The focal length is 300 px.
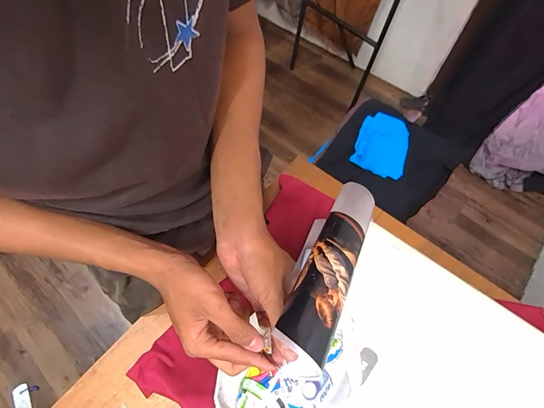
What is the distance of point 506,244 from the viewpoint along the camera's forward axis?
1502 mm

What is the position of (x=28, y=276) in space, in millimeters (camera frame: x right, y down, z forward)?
(-1181, 352, 1450)

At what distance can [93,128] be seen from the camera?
21.6 centimetres

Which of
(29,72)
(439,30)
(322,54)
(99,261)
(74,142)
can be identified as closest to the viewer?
(29,72)

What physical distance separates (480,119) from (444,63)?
1.200ft

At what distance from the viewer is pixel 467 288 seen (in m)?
0.467

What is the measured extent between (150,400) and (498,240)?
5.512 feet

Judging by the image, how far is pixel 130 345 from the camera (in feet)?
1.914

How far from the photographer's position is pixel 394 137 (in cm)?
104.2

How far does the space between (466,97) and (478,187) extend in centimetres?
50.1

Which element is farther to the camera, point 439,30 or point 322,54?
point 322,54

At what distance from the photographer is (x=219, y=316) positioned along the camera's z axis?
0.278 meters

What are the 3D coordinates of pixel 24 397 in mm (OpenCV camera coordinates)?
(-457, 357, 553)

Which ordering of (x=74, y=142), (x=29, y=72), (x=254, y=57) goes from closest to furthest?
(x=29, y=72)
(x=74, y=142)
(x=254, y=57)

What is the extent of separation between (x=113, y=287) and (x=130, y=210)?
0.299m

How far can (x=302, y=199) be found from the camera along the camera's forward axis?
721 millimetres

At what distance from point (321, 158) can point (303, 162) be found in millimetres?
311

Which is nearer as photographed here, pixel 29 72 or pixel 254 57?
pixel 29 72

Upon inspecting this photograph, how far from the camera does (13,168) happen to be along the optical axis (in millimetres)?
210

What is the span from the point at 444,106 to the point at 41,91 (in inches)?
79.20

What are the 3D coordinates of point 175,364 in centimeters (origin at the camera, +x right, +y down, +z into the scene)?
(-17.2, 28.7, 53.5)

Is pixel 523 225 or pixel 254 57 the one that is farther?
pixel 523 225

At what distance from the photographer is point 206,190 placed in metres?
0.376
